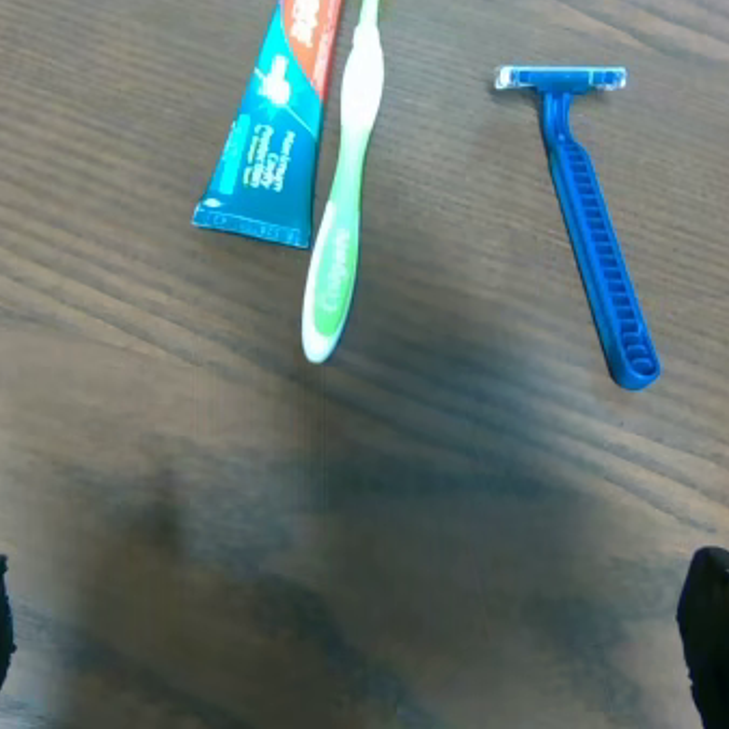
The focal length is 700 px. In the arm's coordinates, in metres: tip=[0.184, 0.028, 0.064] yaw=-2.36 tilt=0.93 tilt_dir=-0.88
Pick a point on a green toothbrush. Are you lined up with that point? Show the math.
Green toothbrush: at (331, 285)
Spot straight below the gripper: (287, 633)
Offset right in the picture ≈ 0.010 m
Offset up in the picture ≈ 0.092 m
Picture right, in the arm's axes = (cos(yaw), sin(yaw)) = (cos(-2.36), sin(-2.36)) = (-0.710, -0.704)
Picture up, in the arm's axes = (-sin(yaw), cos(yaw)) = (0.704, -0.710)
Move = offset right × picture right + offset up × picture up = 0.010 × (-0.710, -0.704) + 0.092 × (0.704, -0.710) = (0.058, -0.072) m
New position = tip + move = (0.184, 0.028) + (0.058, -0.072) = (0.242, -0.044) m
Length of the move = √(0.058² + (-0.072)²) = 0.092 m
Lined up (within 0.02 m)? 0.092 ≥ 0.02, so no
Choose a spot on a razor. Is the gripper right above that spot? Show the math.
Razor: at (559, 83)
Spot straight below the gripper: (287, 633)
Offset right in the picture ≈ 0.088 m
Offset up in the picture ≈ 0.178 m
Picture right, in the arm's axes = (cos(yaw), sin(yaw)) = (cos(-2.36), sin(-2.36)) = (-0.710, -0.704)
Picture up, in the arm's axes = (-sin(yaw), cos(yaw)) = (0.704, -0.710)
Move = offset right × picture right + offset up × picture up = 0.088 × (-0.710, -0.704) + 0.178 × (0.704, -0.710) = (0.063, -0.188) m
New position = tip + move = (0.184, 0.028) + (0.063, -0.188) = (0.247, -0.160) m
Length of the move = √(0.063² + (-0.188)²) = 0.198 m
Lined up (within 0.02 m)? 0.198 ≥ 0.02, so no
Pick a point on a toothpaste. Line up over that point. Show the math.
Toothpaste: at (257, 199)
Spot straight below the gripper: (287, 633)
Offset right in the picture ≈ -0.013 m
Offset up in the picture ≈ 0.117 m
Picture right, in the arm's axes = (cos(yaw), sin(yaw)) = (cos(-2.36), sin(-2.36)) = (-0.710, -0.704)
Picture up, in the arm's axes = (-sin(yaw), cos(yaw)) = (0.704, -0.710)
Move = offset right × picture right + offset up × picture up = -0.013 × (-0.710, -0.704) + 0.117 × (0.704, -0.710) = (0.092, -0.074) m
New position = tip + move = (0.184, 0.028) + (0.092, -0.074) = (0.276, -0.046) m
Length of the move = √(0.092² + (-0.074)²) = 0.118 m
Lined up to begin with (within 0.02 m)? 0.118 ≥ 0.02, so no
